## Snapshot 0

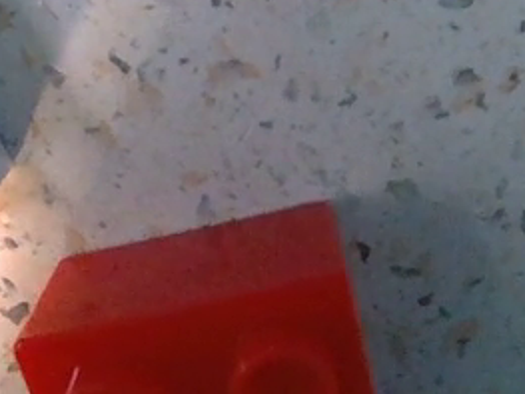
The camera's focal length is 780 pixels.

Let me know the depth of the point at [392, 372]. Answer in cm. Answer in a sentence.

Relative to the camera, the point at [392, 372] sits at a depth of 9.3 cm.

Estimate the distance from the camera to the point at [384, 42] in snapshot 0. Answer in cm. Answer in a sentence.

The z-distance from the camera to the point at [384, 42] in snapshot 0 is 8.0 cm.

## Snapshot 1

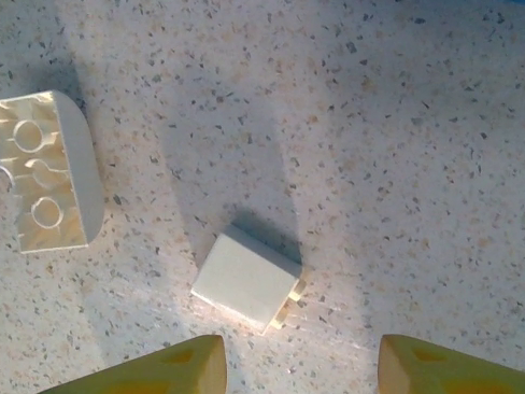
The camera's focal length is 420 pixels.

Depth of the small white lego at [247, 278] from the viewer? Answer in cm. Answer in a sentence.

The small white lego at [247, 278] lies at roughly 17.8 cm from the camera.

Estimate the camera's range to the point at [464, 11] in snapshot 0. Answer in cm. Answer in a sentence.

Measured from the camera, the point at [464, 11] in snapshot 0 is 7.9 cm away.

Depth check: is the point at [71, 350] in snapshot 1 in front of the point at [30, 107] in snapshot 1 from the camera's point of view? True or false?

False.

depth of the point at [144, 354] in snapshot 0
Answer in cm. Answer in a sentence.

The estimated depth of the point at [144, 354] in snapshot 0 from the camera is 7.1 cm.

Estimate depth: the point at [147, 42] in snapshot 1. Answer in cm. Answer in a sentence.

In camera coordinates, the point at [147, 42] in snapshot 1 has a depth of 18.3 cm.

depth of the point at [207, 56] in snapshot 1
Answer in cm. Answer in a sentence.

The range from the camera to the point at [207, 56] in snapshot 1 is 18.0 cm.

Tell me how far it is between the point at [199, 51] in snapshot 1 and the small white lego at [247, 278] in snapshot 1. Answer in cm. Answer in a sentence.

The point at [199, 51] in snapshot 1 and the small white lego at [247, 278] in snapshot 1 are 9.8 cm apart.

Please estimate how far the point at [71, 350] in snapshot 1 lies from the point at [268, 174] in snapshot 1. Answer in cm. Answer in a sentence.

In the real scene, the point at [71, 350] in snapshot 1 and the point at [268, 174] in snapshot 1 are separated by 13.7 cm, point to point.

